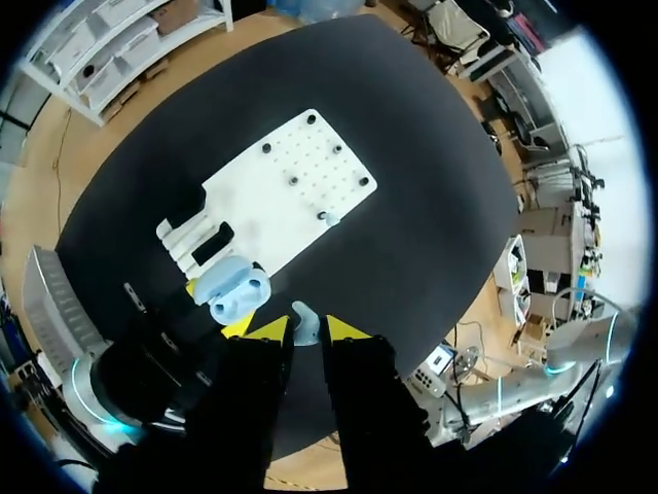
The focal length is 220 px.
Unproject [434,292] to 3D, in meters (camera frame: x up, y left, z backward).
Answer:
(-0.094, -0.211, -0.339)

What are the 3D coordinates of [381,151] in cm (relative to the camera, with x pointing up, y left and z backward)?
(14.0, -10.5, -31.5)

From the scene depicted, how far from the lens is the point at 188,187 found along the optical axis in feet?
0.864

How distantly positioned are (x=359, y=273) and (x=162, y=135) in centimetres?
37.7

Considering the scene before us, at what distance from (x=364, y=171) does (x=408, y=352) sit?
1.059ft

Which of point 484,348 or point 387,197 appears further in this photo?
point 484,348

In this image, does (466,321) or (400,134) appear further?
(466,321)

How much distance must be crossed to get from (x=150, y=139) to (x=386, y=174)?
0.386m

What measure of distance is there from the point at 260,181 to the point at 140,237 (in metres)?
0.205

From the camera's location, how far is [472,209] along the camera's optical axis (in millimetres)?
356

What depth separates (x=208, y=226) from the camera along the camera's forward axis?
10.41 inches

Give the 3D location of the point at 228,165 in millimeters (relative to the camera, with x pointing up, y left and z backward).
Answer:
(102, 119, -268)

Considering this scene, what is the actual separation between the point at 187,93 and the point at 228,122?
0.114 m

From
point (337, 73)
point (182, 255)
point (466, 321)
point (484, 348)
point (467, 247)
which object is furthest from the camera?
point (484, 348)

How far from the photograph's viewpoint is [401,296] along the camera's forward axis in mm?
326

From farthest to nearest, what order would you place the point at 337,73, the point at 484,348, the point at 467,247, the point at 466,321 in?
1. the point at 484,348
2. the point at 466,321
3. the point at 467,247
4. the point at 337,73

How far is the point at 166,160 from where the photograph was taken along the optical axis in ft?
0.834

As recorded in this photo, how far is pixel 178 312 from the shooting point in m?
0.261

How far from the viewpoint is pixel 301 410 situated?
0.977ft

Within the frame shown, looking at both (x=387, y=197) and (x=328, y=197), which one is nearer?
(x=328, y=197)

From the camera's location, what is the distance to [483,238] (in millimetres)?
364

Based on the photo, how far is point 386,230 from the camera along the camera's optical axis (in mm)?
317

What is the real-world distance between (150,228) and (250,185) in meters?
0.167
